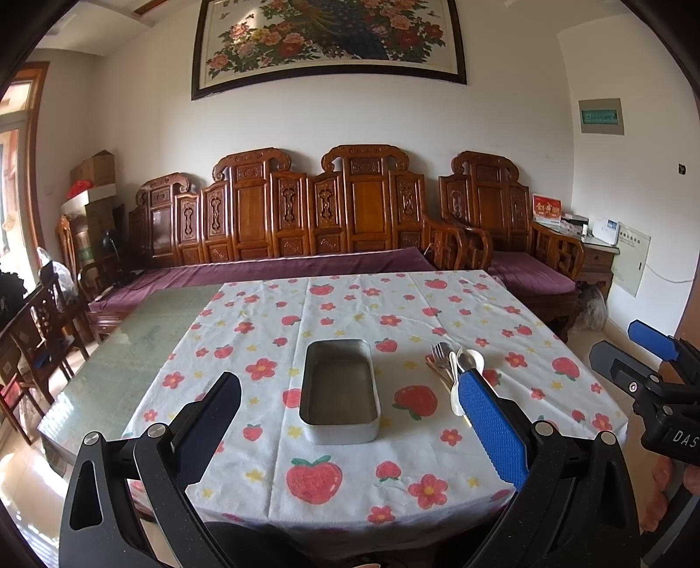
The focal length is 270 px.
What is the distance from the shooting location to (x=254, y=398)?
0.457 m

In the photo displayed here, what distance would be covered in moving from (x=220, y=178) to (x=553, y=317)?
210.2 centimetres

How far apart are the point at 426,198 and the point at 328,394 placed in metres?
1.409

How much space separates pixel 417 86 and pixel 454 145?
0.454m

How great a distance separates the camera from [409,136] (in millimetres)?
1406

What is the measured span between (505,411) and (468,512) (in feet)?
1.096

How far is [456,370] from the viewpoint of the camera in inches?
19.06

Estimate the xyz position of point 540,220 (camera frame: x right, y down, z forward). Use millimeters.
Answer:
(1362, -549, 1507)

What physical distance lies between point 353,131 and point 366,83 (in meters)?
0.343

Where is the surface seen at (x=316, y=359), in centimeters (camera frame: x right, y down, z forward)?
(-6.8, 12.7, 53.5)

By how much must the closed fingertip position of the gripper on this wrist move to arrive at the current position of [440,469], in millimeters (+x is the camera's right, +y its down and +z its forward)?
(132, 215, 185)

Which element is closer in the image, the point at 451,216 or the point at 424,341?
the point at 424,341

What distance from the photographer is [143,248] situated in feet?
4.941

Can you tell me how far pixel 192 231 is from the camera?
1509 millimetres

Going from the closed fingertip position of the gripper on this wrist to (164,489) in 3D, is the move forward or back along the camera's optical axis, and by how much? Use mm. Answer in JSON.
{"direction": "back", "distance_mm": 89}

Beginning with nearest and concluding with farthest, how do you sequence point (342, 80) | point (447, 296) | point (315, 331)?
point (315, 331)
point (447, 296)
point (342, 80)

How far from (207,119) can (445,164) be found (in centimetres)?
157.8

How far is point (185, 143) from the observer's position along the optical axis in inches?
52.62

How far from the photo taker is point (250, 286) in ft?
2.981

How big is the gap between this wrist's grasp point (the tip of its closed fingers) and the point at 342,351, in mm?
417

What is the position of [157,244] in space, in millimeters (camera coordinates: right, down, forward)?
(-1351, -373, 1518)

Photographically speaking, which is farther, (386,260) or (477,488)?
(386,260)

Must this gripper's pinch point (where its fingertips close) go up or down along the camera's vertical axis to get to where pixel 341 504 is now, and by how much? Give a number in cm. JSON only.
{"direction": "down", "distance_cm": 24.0}

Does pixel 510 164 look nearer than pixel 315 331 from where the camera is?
No

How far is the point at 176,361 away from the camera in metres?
0.541

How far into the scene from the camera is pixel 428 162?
147.8cm

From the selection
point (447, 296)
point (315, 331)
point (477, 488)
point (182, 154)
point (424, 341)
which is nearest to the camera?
point (477, 488)
